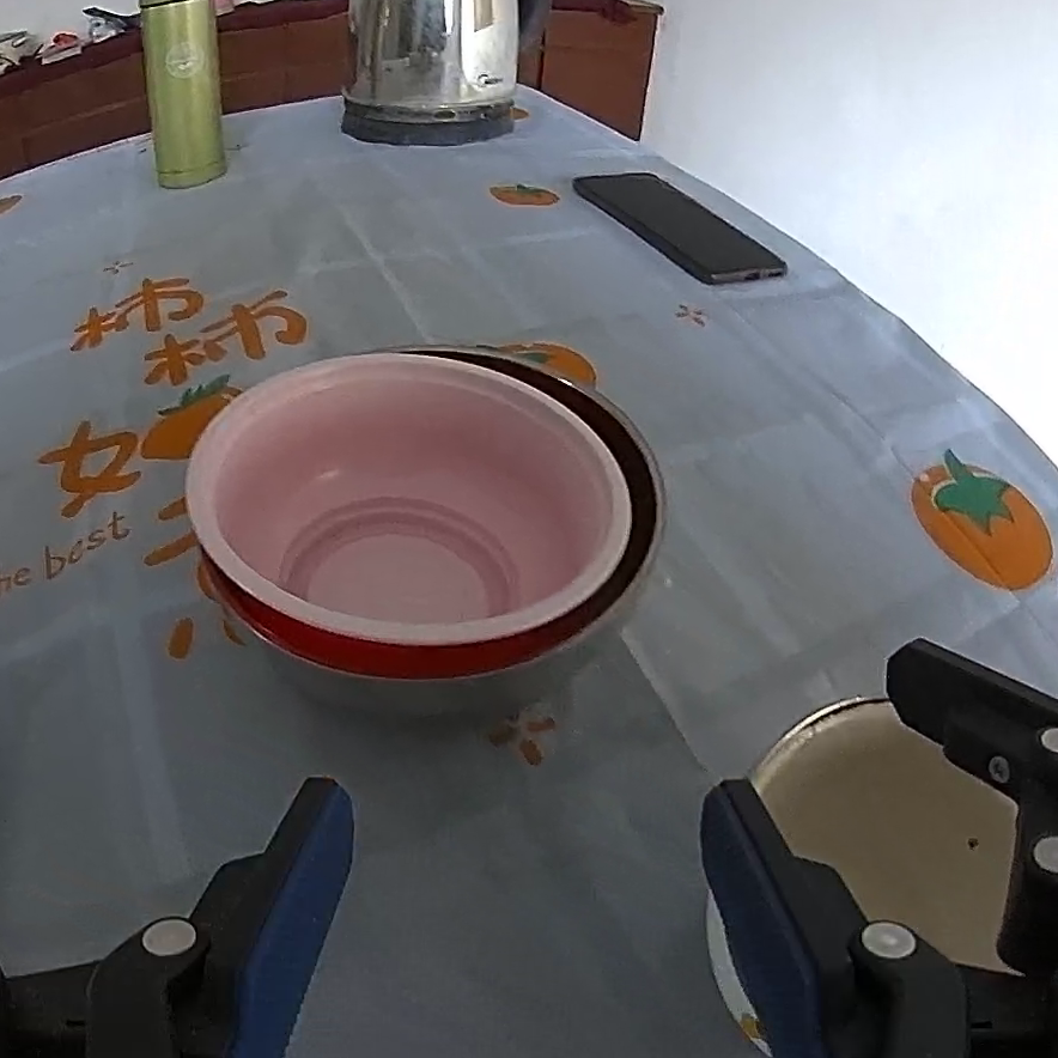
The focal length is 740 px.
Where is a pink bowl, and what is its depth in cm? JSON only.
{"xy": [414, 510], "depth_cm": 23.9}
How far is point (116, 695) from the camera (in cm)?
21.0
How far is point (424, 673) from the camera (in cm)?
15.6
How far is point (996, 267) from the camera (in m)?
1.241
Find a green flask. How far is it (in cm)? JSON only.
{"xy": [187, 79], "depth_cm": 40.9}
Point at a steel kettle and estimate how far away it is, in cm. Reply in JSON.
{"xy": [450, 19], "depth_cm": 47.1}
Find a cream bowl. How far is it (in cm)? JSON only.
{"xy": [875, 821], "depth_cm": 18.9}
